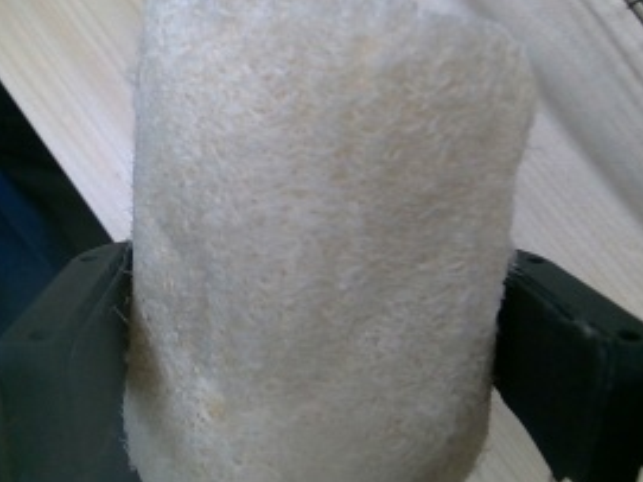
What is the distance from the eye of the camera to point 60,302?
0.07 meters

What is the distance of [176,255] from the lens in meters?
0.07

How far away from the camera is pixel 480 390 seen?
0.09 meters

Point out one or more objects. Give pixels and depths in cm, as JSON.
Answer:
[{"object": "loofah cylinder", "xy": [326, 245], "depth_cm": 6.7}]

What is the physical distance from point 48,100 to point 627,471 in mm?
256

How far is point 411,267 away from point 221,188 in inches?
1.09

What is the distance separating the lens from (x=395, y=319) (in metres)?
0.07

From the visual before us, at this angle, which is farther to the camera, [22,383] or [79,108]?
[79,108]

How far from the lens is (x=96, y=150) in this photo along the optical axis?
0.758ft

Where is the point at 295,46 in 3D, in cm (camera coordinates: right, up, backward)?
(-0.3, 2.3, -6.0)

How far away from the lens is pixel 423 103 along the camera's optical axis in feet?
0.21

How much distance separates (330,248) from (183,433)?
0.04 meters

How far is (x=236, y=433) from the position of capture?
0.07m

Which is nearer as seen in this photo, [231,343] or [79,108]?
[231,343]

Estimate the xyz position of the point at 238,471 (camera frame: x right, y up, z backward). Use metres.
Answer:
(-0.012, -0.034, -0.074)

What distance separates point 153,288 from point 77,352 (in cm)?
1.5

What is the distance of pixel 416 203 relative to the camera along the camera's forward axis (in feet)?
0.23

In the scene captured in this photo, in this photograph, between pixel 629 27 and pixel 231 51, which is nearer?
pixel 231 51
